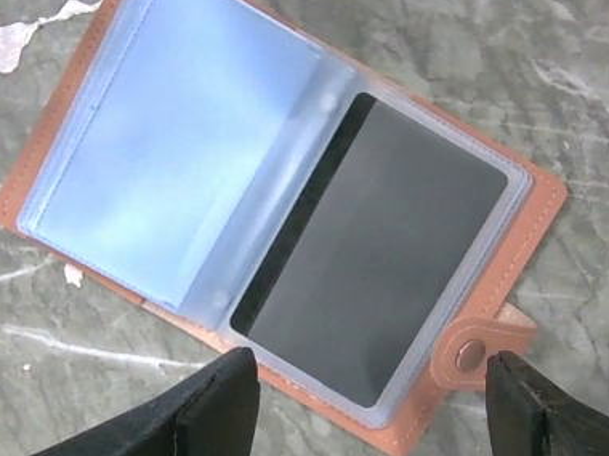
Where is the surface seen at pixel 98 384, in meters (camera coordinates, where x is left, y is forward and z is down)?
(0.071, 0.225, 0.055)

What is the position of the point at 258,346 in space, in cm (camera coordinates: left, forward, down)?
(1.4, 20.3, 3.8)

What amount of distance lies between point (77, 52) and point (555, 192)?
16.3 cm

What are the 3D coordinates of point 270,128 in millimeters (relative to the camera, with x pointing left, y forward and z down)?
(10, 205, -31)

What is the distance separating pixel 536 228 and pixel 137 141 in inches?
5.12

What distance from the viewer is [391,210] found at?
19.9 centimetres

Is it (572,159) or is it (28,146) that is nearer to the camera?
(572,159)

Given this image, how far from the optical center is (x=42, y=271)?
230mm

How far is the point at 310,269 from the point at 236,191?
0.111 ft

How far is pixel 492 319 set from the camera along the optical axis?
19.4cm

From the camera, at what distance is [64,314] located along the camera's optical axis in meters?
0.23

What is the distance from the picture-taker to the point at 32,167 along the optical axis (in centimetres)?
22.4

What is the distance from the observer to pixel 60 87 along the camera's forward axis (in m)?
0.23

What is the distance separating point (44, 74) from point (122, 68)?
35 mm

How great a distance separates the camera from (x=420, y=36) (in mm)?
205

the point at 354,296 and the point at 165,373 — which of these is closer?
the point at 354,296

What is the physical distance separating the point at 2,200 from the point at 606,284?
0.20m

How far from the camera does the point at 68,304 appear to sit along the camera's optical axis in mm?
228

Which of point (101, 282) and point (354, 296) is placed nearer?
point (354, 296)

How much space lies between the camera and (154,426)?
9.8 centimetres

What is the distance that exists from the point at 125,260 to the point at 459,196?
0.11 metres
